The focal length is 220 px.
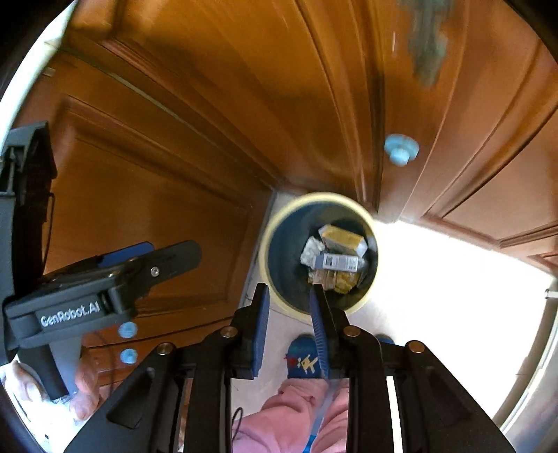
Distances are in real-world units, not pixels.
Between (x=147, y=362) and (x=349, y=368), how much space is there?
77 mm

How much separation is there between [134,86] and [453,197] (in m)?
0.611

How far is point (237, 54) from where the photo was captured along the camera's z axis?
0.591 feet

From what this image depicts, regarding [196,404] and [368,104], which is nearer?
[196,404]

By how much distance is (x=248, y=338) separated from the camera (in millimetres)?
82

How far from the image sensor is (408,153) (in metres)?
0.262

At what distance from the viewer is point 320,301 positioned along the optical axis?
109 mm

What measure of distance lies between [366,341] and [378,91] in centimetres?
23.2

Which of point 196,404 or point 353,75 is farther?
point 353,75

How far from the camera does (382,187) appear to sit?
0.403 metres

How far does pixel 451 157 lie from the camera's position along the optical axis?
22.5 cm

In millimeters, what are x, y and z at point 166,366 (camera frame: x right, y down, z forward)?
(-44, 49, 61)

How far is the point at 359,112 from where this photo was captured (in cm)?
22.9

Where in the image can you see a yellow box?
(343,240)

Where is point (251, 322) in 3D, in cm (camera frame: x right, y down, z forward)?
(-1.5, 4.0, 9.2)

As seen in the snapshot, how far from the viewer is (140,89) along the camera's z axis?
0.248 meters

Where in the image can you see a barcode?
(338,261)

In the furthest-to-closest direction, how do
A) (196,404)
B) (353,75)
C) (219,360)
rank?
(353,75) > (219,360) > (196,404)

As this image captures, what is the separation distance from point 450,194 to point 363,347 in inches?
15.45
